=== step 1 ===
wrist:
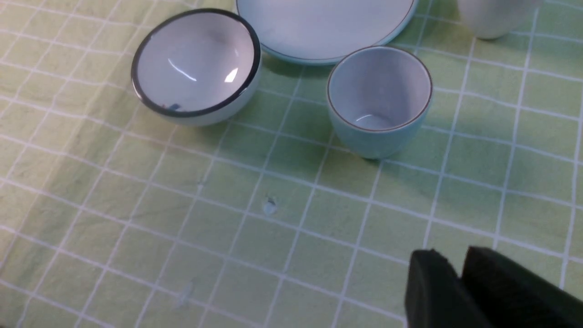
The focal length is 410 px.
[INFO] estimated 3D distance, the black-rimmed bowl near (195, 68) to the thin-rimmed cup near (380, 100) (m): 0.17
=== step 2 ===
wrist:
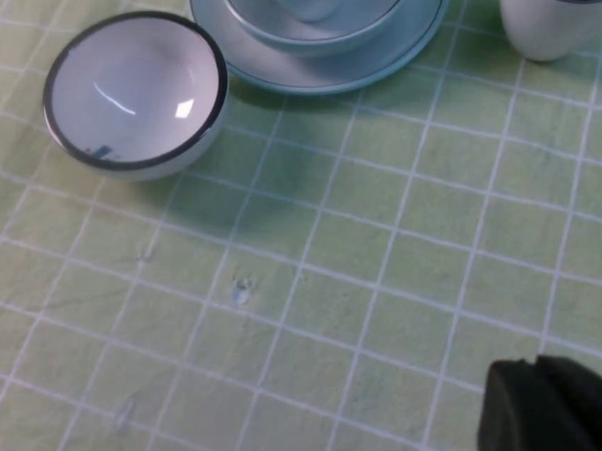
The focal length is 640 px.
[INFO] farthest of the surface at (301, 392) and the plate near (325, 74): plate near (325, 74)
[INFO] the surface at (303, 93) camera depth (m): 0.42
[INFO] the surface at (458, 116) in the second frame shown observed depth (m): 0.42
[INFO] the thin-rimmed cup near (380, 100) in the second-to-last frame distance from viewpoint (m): 0.35
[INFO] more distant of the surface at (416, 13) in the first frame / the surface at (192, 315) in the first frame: surface at (416, 13) in the first frame
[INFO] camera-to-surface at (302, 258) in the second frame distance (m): 0.39
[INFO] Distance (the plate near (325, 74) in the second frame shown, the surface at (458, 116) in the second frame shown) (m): 0.09
